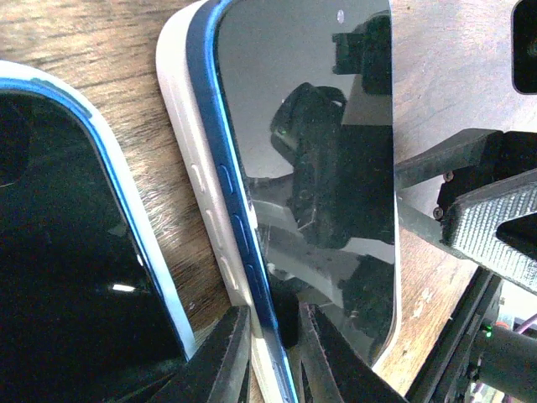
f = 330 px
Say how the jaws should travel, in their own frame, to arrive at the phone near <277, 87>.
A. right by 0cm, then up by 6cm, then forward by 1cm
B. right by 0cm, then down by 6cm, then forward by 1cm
A
